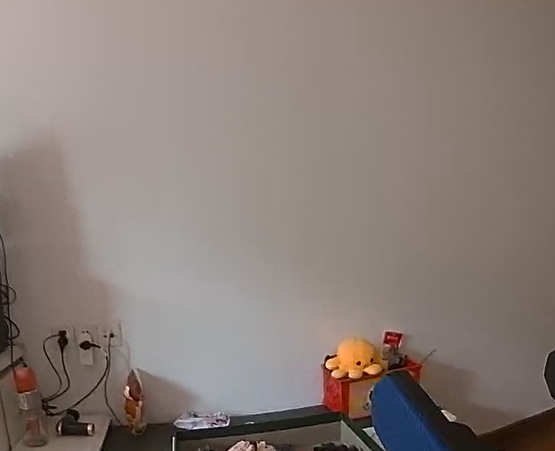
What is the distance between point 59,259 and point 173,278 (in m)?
0.415

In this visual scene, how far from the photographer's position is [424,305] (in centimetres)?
182.5

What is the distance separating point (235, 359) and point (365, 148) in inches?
36.77

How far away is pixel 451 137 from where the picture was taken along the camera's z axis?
1912mm

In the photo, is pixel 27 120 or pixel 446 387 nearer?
pixel 27 120

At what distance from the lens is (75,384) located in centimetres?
149.1

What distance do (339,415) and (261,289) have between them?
966 millimetres

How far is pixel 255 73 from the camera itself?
173.6cm

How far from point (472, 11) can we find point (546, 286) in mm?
1333

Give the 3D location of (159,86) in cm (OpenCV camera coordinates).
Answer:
(-42.1, -51.6, 164.9)

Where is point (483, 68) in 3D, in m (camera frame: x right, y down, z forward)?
(1.004, -0.723, 1.995)

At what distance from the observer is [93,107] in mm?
1589

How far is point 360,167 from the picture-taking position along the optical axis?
5.905 ft

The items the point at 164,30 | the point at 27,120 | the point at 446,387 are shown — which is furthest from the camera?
the point at 446,387

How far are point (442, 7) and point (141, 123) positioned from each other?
4.906 ft

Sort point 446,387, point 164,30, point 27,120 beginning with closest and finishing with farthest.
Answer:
point 27,120
point 164,30
point 446,387

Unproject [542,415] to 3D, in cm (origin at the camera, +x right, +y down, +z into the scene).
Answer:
(139.2, 91.1, 197.2)

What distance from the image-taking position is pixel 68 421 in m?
1.336

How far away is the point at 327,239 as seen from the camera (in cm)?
174.7

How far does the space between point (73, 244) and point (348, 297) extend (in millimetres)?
1025

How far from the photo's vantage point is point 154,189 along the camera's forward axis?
1.616 m

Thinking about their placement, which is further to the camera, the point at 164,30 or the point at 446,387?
the point at 446,387

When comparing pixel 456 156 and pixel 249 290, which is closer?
pixel 249 290
